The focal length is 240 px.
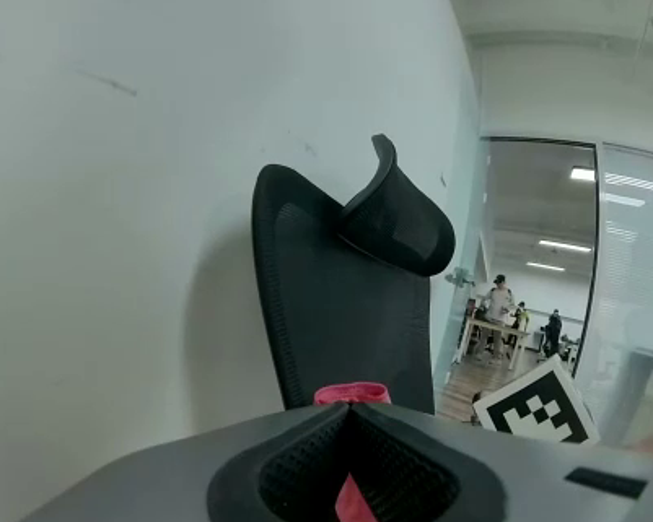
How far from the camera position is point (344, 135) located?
1.551 ft

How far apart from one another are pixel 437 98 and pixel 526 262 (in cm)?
710.6

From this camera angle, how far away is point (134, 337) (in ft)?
0.758

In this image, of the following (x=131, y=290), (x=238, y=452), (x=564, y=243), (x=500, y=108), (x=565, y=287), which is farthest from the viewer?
(x=565, y=287)

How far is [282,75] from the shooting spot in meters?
0.340

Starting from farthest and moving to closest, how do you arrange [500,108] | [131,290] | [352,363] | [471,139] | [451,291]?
[500,108], [471,139], [451,291], [352,363], [131,290]

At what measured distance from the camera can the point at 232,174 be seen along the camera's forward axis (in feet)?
1.014

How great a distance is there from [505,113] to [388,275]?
221.5 cm

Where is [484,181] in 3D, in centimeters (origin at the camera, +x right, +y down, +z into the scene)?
(125.9, -67.0, 172.7)

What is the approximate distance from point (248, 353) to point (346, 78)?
54.8 cm

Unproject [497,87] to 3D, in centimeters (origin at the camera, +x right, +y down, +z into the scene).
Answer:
(148.4, -161.0, 167.6)

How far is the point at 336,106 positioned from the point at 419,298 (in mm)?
465

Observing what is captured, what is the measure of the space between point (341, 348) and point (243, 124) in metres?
0.341

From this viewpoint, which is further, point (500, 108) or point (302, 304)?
point (500, 108)

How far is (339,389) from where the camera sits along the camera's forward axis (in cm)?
21.5

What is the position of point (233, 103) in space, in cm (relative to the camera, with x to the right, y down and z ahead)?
(-12.5, -21.0, 29.3)

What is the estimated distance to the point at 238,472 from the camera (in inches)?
2.07

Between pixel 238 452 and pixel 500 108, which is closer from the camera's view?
pixel 238 452

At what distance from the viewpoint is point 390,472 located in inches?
2.67

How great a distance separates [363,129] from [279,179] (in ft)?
1.132

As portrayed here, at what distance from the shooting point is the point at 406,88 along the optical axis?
2.148 ft

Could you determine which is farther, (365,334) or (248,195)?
(365,334)

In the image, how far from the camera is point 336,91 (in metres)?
0.435
